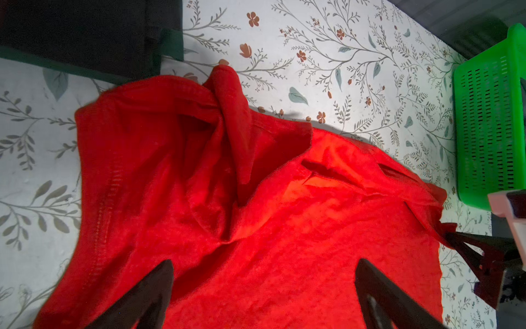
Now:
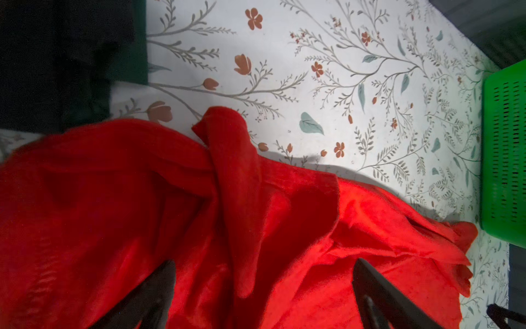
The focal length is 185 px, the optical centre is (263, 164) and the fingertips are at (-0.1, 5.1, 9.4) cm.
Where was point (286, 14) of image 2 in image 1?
[277, 16]
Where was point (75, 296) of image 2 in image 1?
[135, 190]
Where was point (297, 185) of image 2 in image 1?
[280, 131]
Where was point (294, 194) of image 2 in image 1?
[278, 136]
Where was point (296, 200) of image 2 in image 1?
[279, 139]
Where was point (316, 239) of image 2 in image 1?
[292, 158]
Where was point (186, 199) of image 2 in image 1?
[202, 132]
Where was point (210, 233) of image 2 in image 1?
[219, 146]
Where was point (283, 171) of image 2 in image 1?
[269, 121]
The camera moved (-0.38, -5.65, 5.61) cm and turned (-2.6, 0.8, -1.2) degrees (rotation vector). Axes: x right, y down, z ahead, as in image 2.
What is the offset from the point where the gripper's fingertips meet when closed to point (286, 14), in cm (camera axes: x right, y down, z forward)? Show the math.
Same point in image 1: (277, 16)
Lens distortion: small, but non-square pixels can throw off triangulation
Depth ≈ 17.1 cm
Right of the camera ≈ 2.2 cm
Down from the camera ≈ -13.0 cm
From the fingertips = (right, down, depth) − fingertips = (2.2, -13.0, 17.1) − (-0.1, 5.1, 9.4) = (2.3, -18.1, 7.7) cm
Between the fingers? no
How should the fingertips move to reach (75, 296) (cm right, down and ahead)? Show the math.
Same point in image 1: (135, 190)
Lens distortion: small
Corrected for the turn = (135, 190) rotated by (2.6, -0.8, 1.2) degrees = (131, 179)
Disparity in y = 179 − 296 = -117 px
Pixels from centre = 179 − 164 = 15 px
Depth = (focal length × move down − pixels from centre × move ahead) ÷ disparity = (185 × (-5.65) − 15 × 5.61) ÷ (-117) = (-1045.25 − 84.15) ÷ (-117) = -1129.4 ÷ (-117) = 9.7 cm
Right of the camera ≈ -9.9 cm
Down from the camera ≈ 6.5 cm
From the fingertips = (right, down, depth) − fingertips = (-9.9, 6.5, 9.7) − (-0.1, 5.1, 9.4) = (-9.8, 1.4, 0.3) cm
Between the fingers? no
